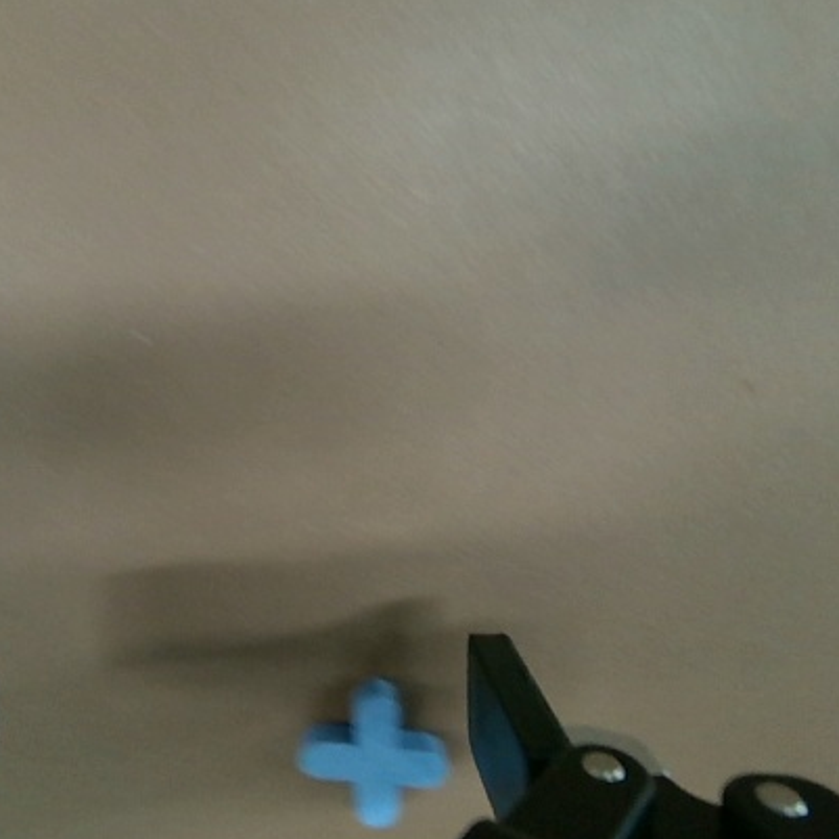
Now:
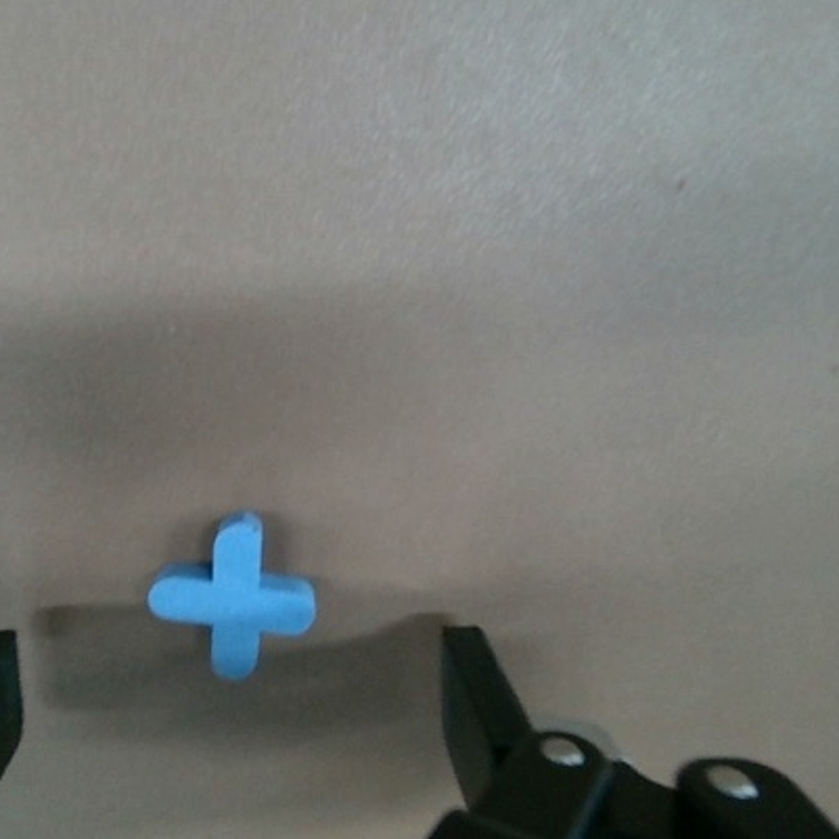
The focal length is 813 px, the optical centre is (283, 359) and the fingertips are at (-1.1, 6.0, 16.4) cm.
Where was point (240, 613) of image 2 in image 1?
[380, 770]
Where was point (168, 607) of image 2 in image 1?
[313, 767]
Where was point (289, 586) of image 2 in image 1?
[422, 745]
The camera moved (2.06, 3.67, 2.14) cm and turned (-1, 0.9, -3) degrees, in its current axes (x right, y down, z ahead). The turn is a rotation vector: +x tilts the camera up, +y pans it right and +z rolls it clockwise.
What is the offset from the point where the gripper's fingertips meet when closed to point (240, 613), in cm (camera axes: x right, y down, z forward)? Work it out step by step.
In image 1: (380, 770)
Lens distortion: small
Without the rotation = (380, 770) rotated by (1, -0.9, 3) degrees = (345, 756)
Parallax in y = 756 - 613 = 143 px
Pixels from centre = 756 - 359 = 397 px
Depth = (focal length * move down - pixels from centre * move ahead) / parallax = (813 * 3.67 - 397 * 2.14) / 143 = (2983.71 - 849.58) / 143 = 2134.13 / 143 = 14.9 cm
Right of the camera = (x - centre x) * depth / focal length = (240 - 283) * 14.9 / 813 = -0.8 cm
Down from the camera = (y - centre y) * depth / focal length = (613 - 359) * 14.9 / 813 = 4.7 cm
Offset = (right, down, depth) - fingertips = (-0.8, 4.7, 14.9) - (-1.1, 6.0, 16.4) = (0.3, -1.3, -1.5) cm
Between the fingers? maybe
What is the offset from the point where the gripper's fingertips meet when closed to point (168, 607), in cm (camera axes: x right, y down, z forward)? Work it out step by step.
In image 1: (313, 767)
Lens distortion: small
Without the rotation = (313, 767) rotated by (1, -0.9, 3) degrees = (279, 750)
Parallax in y = 750 - 607 = 143 px
Pixels from centre = 750 - 359 = 391 px
Depth = (focal length * move down - pixels from centre * move ahead) / parallax = (813 * 3.67 - 391 * 2.14) / 143 = (2983.71 - 836.74) / 143 = 2146.97 / 143 = 15.0 cm
Right of the camera = (x - centre x) * depth / focal length = (168 - 283) * 15.0 / 813 = -2.1 cm
Down from the camera = (y - centre y) * depth / focal length = (607 - 359) * 15.0 / 813 = 4.6 cm
Offset = (right, down, depth) - fingertips = (-2.1, 4.6, 15.0) - (-1.1, 6.0, 16.4) = (-1.0, -1.4, -1.4) cm
Between the fingers? maybe
